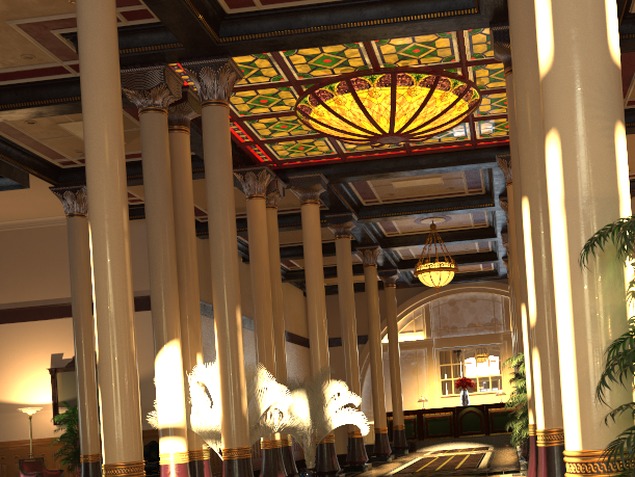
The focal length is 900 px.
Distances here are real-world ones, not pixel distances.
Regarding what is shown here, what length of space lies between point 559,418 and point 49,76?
9167 mm

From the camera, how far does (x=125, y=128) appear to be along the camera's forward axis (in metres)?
15.8

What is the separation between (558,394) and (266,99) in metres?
8.47

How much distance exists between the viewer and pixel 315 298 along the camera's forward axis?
1740 cm

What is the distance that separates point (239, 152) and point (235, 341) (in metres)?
6.04

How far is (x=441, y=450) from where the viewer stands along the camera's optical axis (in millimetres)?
28003

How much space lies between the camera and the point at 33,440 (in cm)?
2101

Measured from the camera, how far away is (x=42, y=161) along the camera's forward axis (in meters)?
17.2

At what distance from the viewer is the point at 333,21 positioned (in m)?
11.7

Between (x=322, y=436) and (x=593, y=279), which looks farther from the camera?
(x=322, y=436)

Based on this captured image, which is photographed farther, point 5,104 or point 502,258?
point 502,258

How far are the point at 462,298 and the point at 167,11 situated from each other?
76.8ft

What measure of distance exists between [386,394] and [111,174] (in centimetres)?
2531

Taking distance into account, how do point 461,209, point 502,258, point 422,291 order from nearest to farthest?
point 461,209, point 502,258, point 422,291

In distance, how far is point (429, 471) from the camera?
1777 centimetres

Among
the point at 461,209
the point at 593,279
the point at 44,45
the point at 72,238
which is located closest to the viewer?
the point at 593,279

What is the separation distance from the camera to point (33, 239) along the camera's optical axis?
21.9 meters

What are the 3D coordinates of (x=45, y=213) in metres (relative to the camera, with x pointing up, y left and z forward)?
(0.45, 6.01, 21.52)

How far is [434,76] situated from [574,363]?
10.5 m

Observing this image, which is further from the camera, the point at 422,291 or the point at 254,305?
the point at 422,291

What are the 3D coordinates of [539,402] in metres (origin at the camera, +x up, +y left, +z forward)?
(-1.40, -1.93, 7.57)

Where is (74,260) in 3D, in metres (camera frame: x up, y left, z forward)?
(-0.47, 4.45, 17.63)

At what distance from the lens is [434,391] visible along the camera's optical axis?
32.4m
